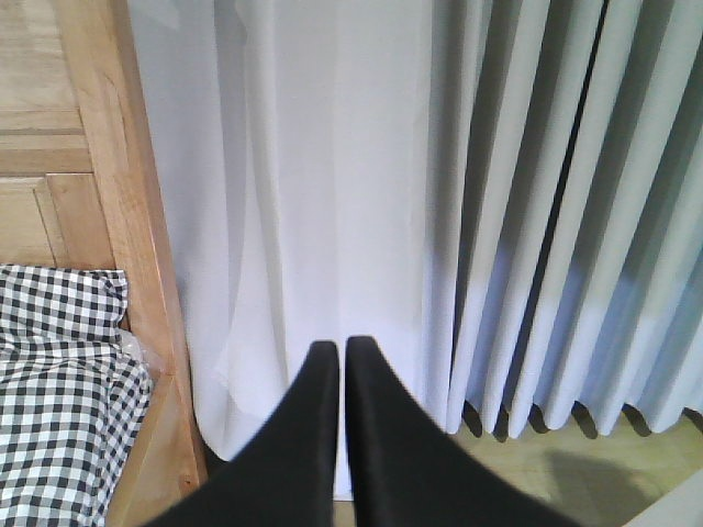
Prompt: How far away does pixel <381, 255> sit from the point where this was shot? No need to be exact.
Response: ~0.89 m

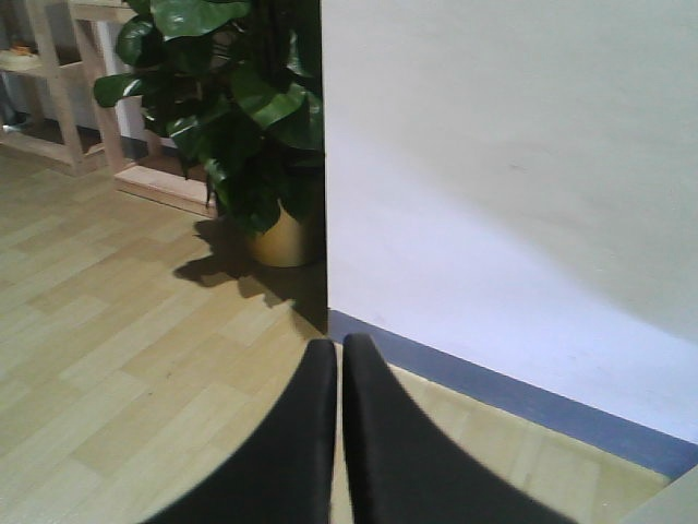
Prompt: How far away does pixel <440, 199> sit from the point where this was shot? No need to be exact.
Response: ~1.15 m

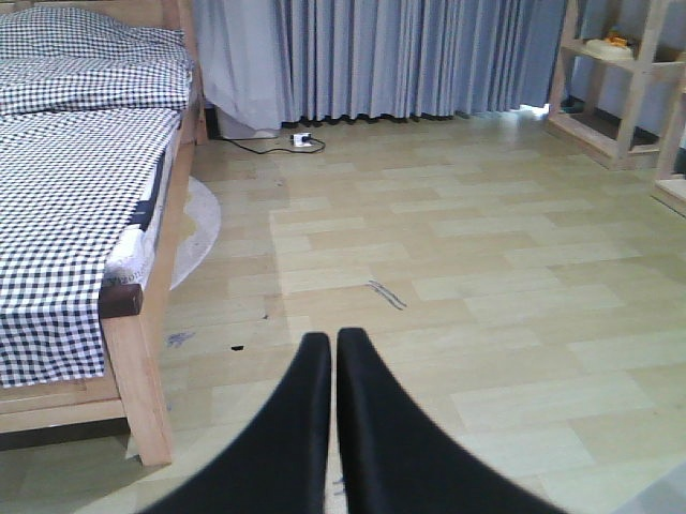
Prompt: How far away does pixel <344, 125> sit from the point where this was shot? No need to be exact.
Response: ~2.93 m

